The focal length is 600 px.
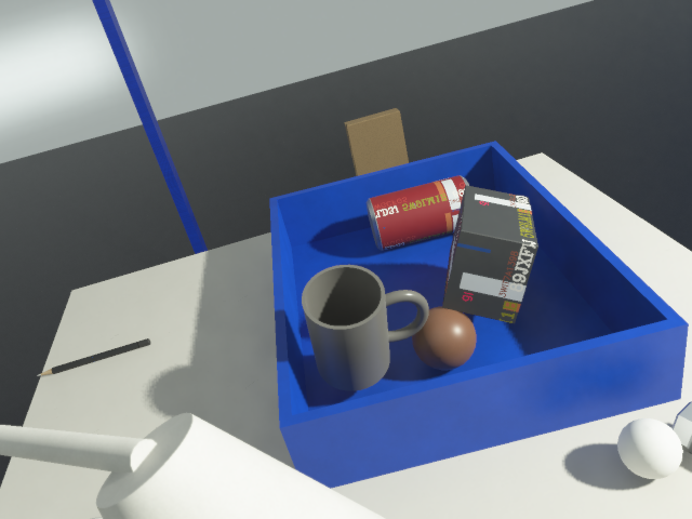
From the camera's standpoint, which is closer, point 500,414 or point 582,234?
point 500,414

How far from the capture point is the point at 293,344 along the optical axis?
0.549 m

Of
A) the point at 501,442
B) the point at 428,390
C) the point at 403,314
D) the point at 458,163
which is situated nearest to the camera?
the point at 428,390

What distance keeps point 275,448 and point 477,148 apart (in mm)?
454

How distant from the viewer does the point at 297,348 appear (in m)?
0.575

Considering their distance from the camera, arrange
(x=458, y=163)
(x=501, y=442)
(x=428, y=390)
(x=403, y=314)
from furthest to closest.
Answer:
(x=458, y=163)
(x=403, y=314)
(x=501, y=442)
(x=428, y=390)

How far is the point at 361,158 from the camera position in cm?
275.8

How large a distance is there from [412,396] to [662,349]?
185 millimetres

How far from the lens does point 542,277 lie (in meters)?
0.625

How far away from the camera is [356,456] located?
44.9 centimetres

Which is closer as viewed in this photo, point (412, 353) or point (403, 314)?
point (412, 353)

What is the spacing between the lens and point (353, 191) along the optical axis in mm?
768

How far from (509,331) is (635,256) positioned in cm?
17.5

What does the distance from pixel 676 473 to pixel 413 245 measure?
1.274 feet

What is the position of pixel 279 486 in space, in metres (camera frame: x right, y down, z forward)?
(-0.023, 0.077, 0.202)

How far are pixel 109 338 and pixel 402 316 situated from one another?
35.2cm

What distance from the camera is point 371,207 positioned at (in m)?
0.705

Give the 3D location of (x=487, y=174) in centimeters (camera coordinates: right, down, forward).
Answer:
(18.4, -11.1, 78.0)

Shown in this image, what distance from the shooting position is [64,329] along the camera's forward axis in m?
0.750

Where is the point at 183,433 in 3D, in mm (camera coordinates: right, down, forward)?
(-54, 57, 197)

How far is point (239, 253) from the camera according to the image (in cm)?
82.0

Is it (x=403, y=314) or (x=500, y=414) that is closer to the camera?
(x=500, y=414)

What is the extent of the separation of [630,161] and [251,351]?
2.452m
